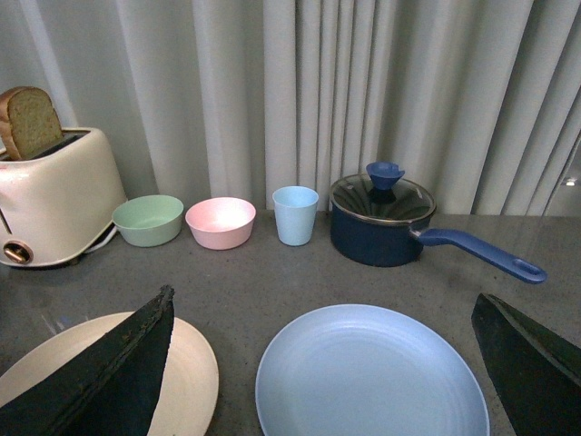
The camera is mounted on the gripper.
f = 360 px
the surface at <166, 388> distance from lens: 367 mm
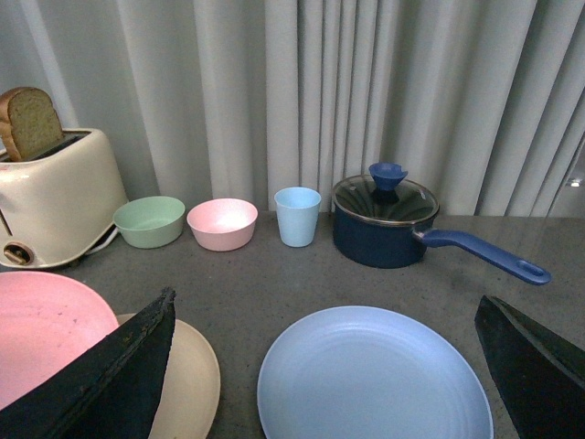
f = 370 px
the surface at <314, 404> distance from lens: 364 mm
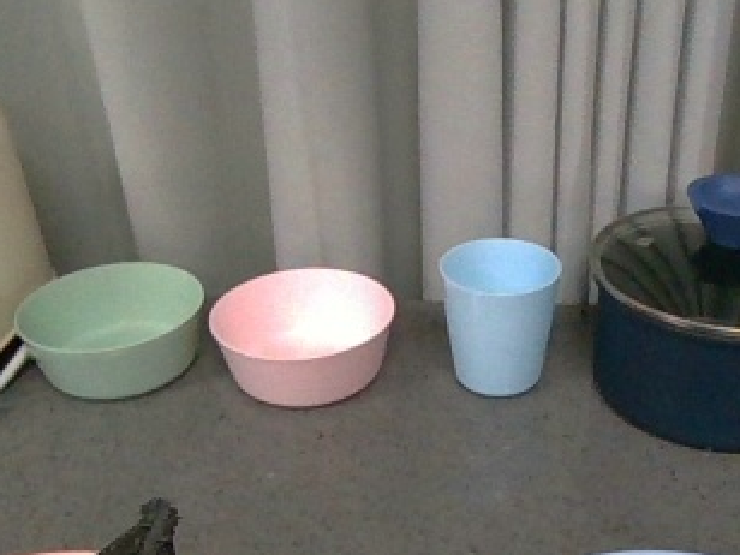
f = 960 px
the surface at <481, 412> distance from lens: 595 mm
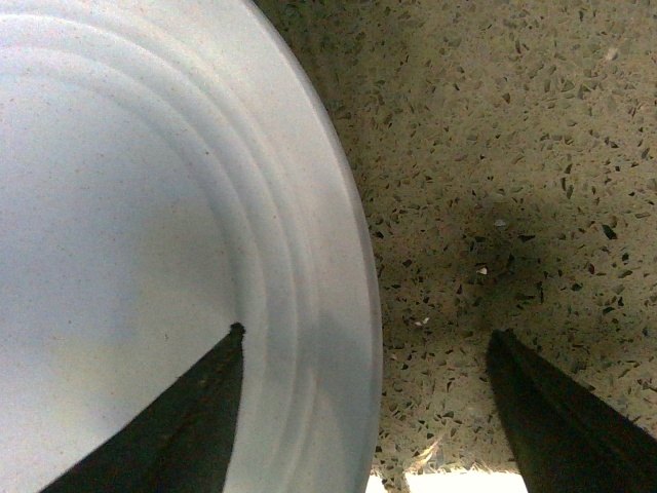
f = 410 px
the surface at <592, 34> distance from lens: 109 mm
